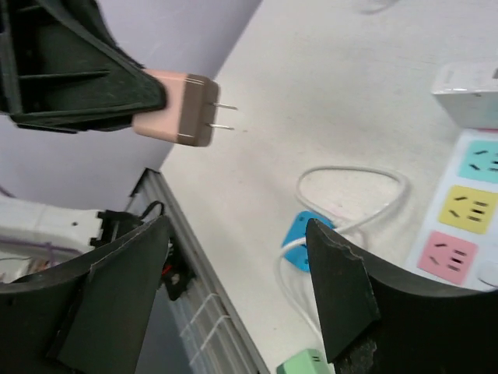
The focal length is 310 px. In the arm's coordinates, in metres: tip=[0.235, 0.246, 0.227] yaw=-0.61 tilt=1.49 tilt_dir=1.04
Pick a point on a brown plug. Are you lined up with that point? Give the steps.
Brown plug: at (185, 121)
Spot straight below the gripper: (402, 300)
Gap right in the picture ~ -0.017 m
Gap up in the picture ~ 0.063 m
Picture right, in the arm's axes = (cos(yaw), sin(yaw)) = (cos(-0.61), sin(-0.61)) = (0.820, -0.573)
Picture up, in the arm's axes = (-sin(yaw), cos(yaw)) = (0.573, 0.820)
Move = gap right * picture right + gap up * picture up = -0.017 * (0.820, -0.573) + 0.063 * (0.573, 0.820) = (0.022, 0.061) m
New position = tip + move = (0.235, 0.246) + (0.022, 0.061) = (0.257, 0.307) m
Distance to move = sqrt(0.022**2 + 0.061**2) = 0.065 m
Lined up (within 0.02 m)? 0.065 >= 0.02, so no
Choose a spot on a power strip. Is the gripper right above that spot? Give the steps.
Power strip: at (455, 247)
Spot straight below the gripper: (402, 300)
Gap right in the picture ~ 0.060 m
Gap up in the picture ~ 0.025 m
Picture right, in the arm's axes = (cos(yaw), sin(yaw)) = (cos(-0.61), sin(-0.61)) = (0.820, -0.573)
Picture up, in the arm's axes = (-sin(yaw), cos(yaw)) = (0.573, 0.820)
Move = gap right * picture right + gap up * picture up = 0.060 * (0.820, -0.573) + 0.025 * (0.573, 0.820) = (0.064, -0.014) m
New position = tip + move = (0.235, 0.246) + (0.064, -0.014) = (0.299, 0.232) m
Distance to move = sqrt(0.064**2 + (-0.014)**2) = 0.066 m
Lined up (within 0.02 m)? 0.066 >= 0.02, so no
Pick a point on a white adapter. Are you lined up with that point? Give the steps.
White adapter: at (465, 86)
Spot straight below the gripper: (402, 300)
Gap right in the picture ~ 0.112 m
Gap up in the picture ~ 0.115 m
Picture right, in the arm's axes = (cos(yaw), sin(yaw)) = (cos(-0.61), sin(-0.61)) = (0.820, -0.573)
Picture up, in the arm's axes = (-sin(yaw), cos(yaw)) = (0.573, 0.820)
Move = gap right * picture right + gap up * picture up = 0.112 * (0.820, -0.573) + 0.115 * (0.573, 0.820) = (0.158, 0.030) m
New position = tip + move = (0.235, 0.246) + (0.158, 0.030) = (0.393, 0.276) m
Distance to move = sqrt(0.158**2 + 0.030**2) = 0.161 m
Lined up (within 0.02 m)? 0.161 >= 0.02, so no
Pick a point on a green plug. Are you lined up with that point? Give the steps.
Green plug: at (306, 362)
Spot straight below the gripper: (402, 300)
Gap right in the picture ~ -0.097 m
Gap up in the picture ~ -0.047 m
Picture right, in the arm's axes = (cos(yaw), sin(yaw)) = (cos(-0.61), sin(-0.61)) = (0.820, -0.573)
Picture up, in the arm's axes = (-sin(yaw), cos(yaw)) = (0.573, 0.820)
Move = gap right * picture right + gap up * picture up = -0.097 * (0.820, -0.573) + (-0.047) * (0.573, 0.820) = (-0.106, 0.017) m
New position = tip + move = (0.235, 0.246) + (-0.106, 0.017) = (0.129, 0.263) m
Distance to move = sqrt((-0.106)**2 + 0.017**2) = 0.107 m
Lined up (within 0.02 m)? 0.107 >= 0.02, so no
